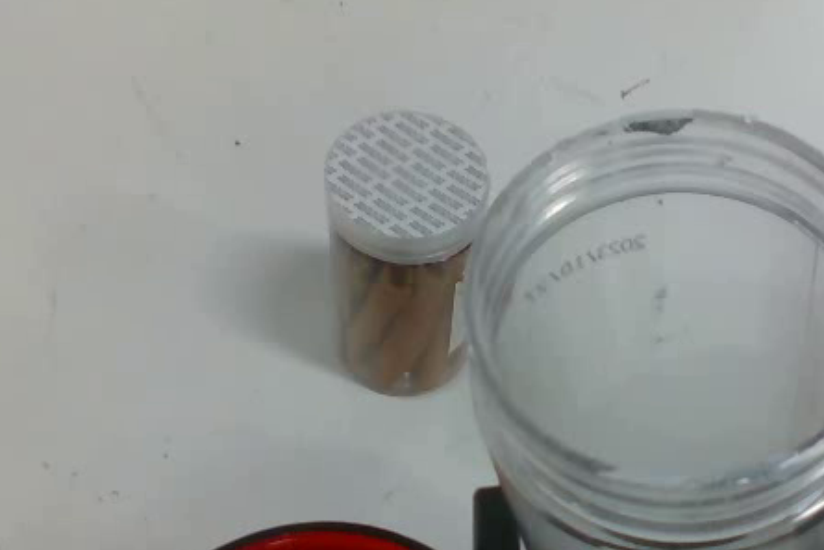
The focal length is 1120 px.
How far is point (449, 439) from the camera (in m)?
0.507
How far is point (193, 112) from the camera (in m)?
0.587
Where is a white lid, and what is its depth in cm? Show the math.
Pixel: (404, 171)
Opposite edges: (326, 187), (487, 187)
Size in the image = 487 − 326 = 161 px
Real size ≈ 6.1 cm
Distance from the camera = focal length × real size / size in the image = 1120 × 6.1 / 161 = 42.4 cm
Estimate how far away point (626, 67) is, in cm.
63.3
